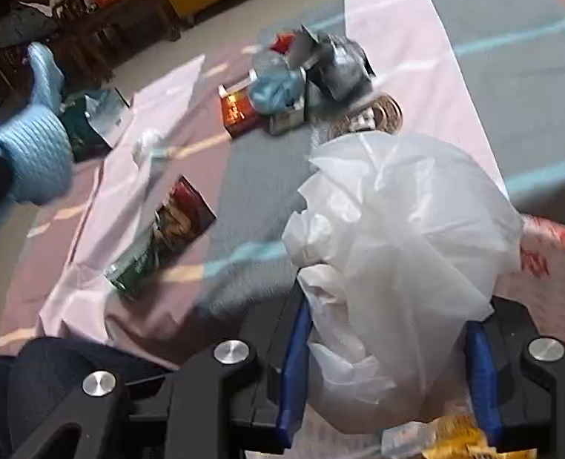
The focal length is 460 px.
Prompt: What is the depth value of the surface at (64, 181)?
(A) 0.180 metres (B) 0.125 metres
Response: (A)

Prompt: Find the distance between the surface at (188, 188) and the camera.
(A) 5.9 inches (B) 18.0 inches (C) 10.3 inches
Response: (B)

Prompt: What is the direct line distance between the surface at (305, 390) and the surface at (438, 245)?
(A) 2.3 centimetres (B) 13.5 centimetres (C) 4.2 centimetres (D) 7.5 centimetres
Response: (C)

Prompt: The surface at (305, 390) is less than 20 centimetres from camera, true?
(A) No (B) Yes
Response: (B)

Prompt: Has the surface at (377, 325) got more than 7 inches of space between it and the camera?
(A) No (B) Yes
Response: (A)

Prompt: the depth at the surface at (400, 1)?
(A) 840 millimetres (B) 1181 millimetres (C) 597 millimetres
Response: (C)

